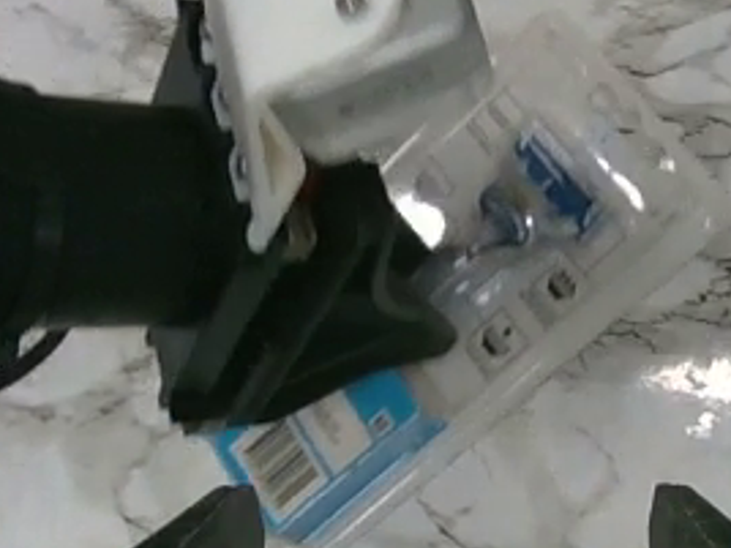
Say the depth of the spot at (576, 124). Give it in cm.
Close to 36.2 cm.
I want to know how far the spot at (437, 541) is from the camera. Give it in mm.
Looks like 353 mm.
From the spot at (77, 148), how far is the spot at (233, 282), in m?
About 0.044 m.
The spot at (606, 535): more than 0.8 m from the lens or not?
no
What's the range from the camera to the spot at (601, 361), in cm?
Looks like 34.0 cm.
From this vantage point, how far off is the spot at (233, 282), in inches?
It's about 10.0 in away.
